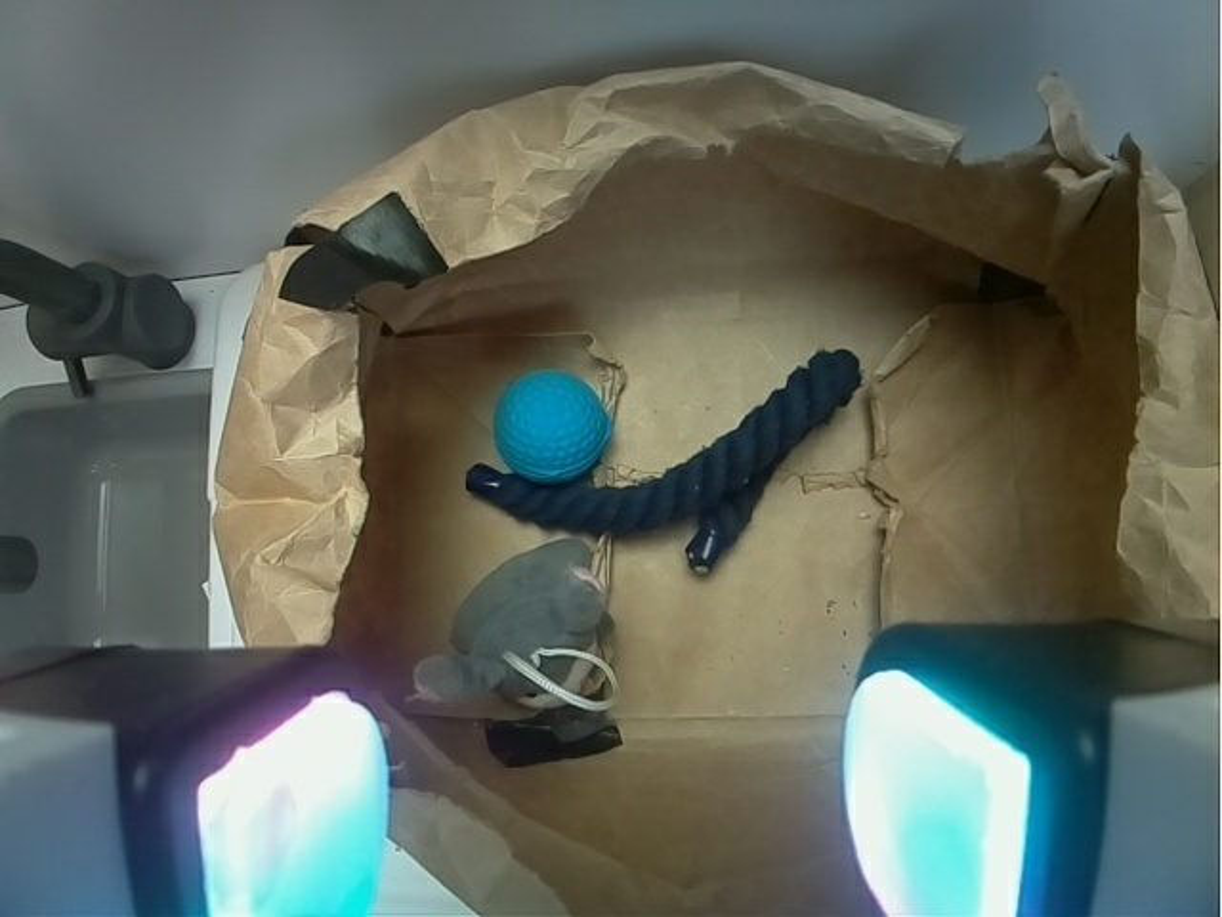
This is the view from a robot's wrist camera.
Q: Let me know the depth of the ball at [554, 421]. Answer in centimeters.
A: Approximately 21.7 centimeters
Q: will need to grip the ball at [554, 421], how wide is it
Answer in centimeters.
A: Approximately 4.2 centimeters
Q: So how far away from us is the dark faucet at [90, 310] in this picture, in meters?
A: Approximately 0.256 meters
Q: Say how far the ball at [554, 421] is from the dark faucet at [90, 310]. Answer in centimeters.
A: Approximately 21.2 centimeters
